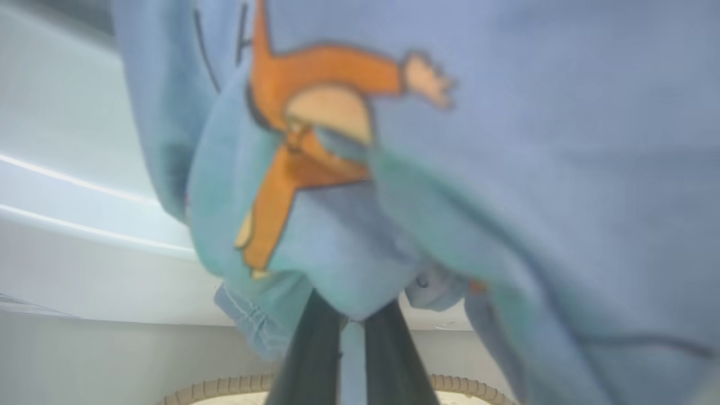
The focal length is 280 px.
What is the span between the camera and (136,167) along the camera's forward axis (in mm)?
123

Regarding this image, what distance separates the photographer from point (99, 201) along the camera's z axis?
0.132 metres

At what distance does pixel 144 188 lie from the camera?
0.132 metres

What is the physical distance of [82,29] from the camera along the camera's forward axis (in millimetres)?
80

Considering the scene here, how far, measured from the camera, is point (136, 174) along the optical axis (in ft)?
0.412
